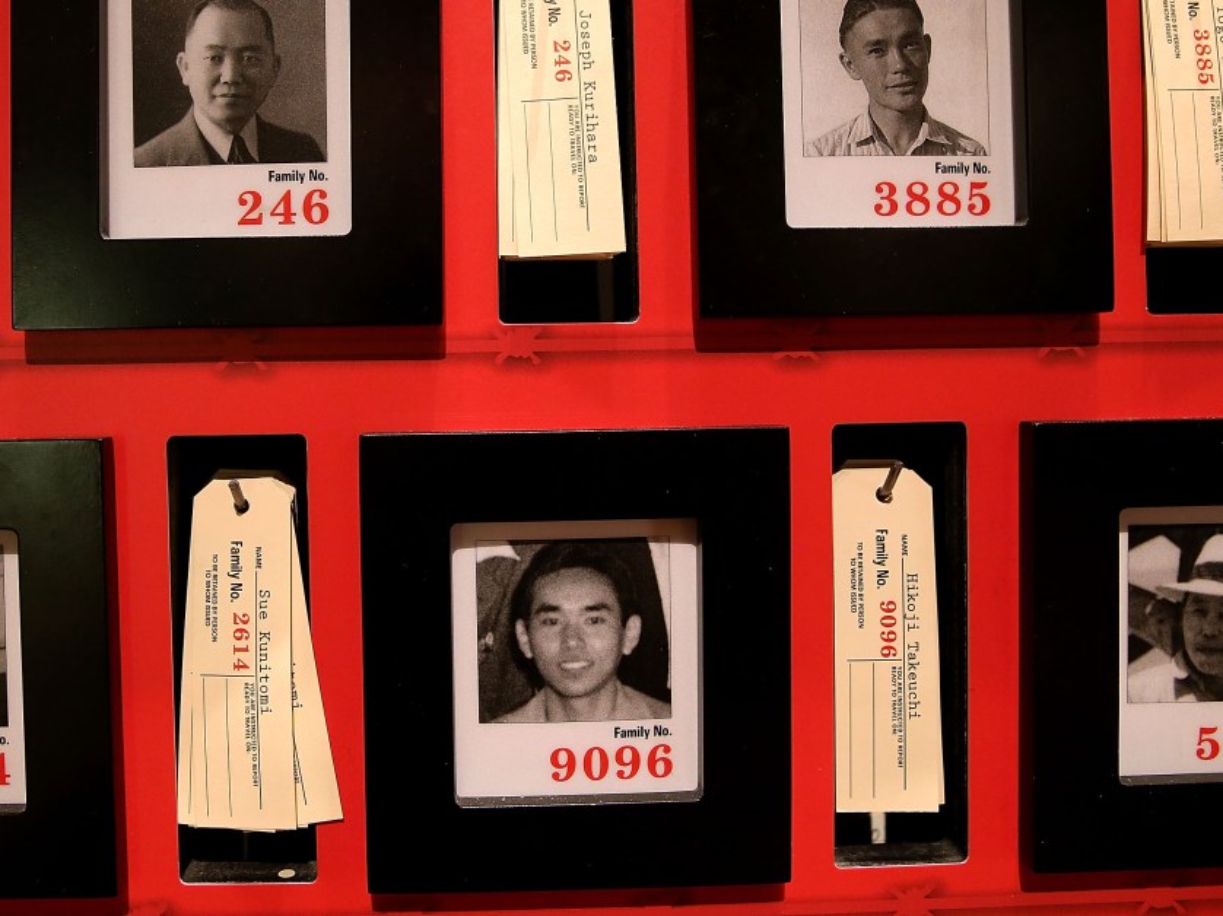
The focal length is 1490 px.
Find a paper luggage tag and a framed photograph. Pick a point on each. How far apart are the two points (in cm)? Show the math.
Paper luggage tag: at (251, 667), depth ≈ 65.1 cm
Framed photograph: at (226, 96), depth ≈ 64.8 cm
Offset in the image plane ≈ 24.9 cm
Depth offset = 65.1 - 64.8 = 0.3 cm
Total distance = √(offset in the image plane² + depth offset²) = √(24.9² + 0.3²) = 24.9 cm
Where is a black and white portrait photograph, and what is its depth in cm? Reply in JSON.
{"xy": [575, 661], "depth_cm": 65.7}
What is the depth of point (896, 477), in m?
0.661
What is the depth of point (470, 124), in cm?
65.5
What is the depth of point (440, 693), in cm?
64.6
